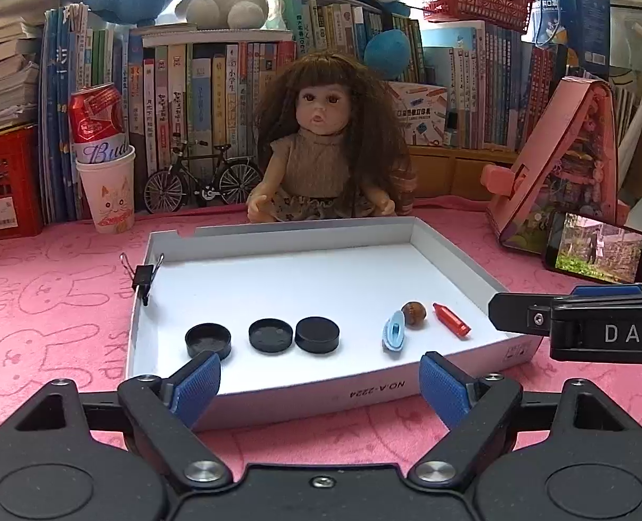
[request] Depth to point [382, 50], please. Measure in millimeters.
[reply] 514 mm.
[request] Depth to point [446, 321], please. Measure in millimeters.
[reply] 326 mm.
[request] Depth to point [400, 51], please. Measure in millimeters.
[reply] 516 mm.
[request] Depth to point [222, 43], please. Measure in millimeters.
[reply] 472 mm.
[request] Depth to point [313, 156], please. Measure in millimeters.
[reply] 472 mm.
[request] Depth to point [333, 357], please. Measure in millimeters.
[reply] 284 mm.
